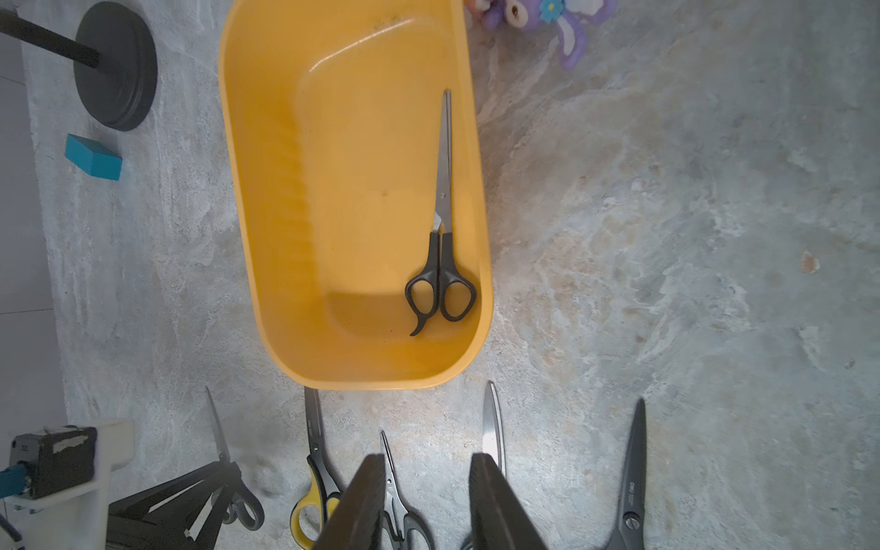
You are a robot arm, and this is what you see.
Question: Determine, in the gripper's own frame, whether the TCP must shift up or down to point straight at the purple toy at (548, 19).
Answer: up

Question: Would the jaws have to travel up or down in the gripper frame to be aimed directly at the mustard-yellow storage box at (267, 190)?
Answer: up

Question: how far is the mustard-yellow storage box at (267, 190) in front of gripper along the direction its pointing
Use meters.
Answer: 0.176 m

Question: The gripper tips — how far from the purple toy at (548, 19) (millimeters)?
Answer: 227 mm

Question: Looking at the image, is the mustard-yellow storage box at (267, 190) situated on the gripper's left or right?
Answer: left

